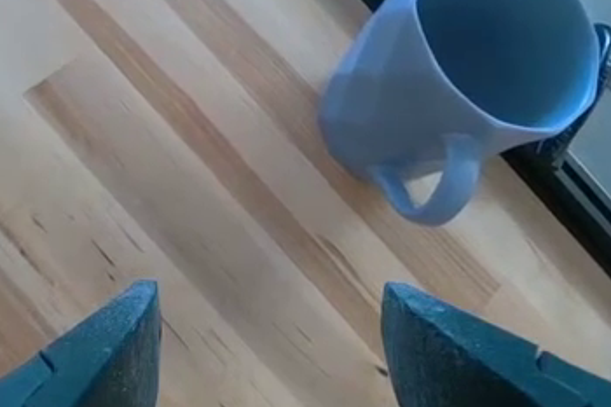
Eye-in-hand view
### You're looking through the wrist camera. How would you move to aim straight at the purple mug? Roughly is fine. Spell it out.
Eleven centimetres right, two centimetres up.

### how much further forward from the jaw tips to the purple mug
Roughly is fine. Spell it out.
Eighteen centimetres.

